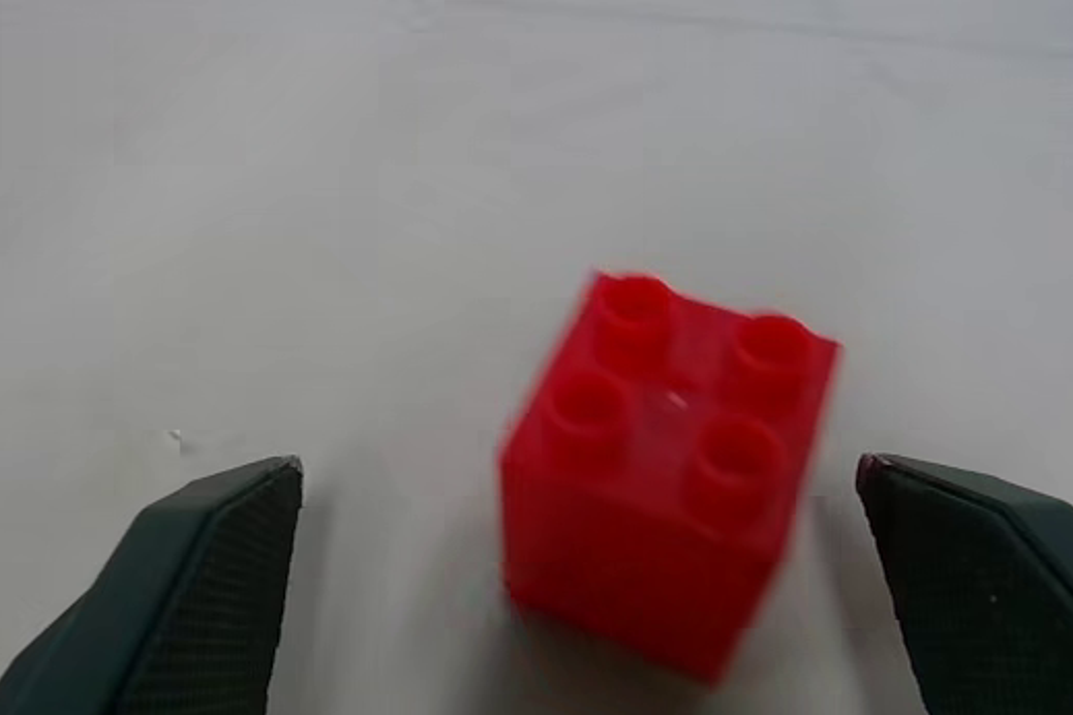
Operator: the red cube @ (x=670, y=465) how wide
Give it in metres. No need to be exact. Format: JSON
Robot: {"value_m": 0.03}
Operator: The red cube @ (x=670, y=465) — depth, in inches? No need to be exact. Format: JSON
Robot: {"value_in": 3}
